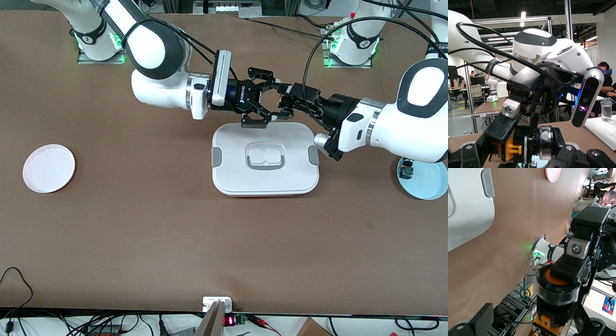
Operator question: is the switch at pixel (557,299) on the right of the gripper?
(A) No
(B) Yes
(B)
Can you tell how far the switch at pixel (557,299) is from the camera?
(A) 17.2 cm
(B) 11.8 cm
(B)
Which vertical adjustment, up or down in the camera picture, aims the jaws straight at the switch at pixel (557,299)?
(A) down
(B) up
(B)
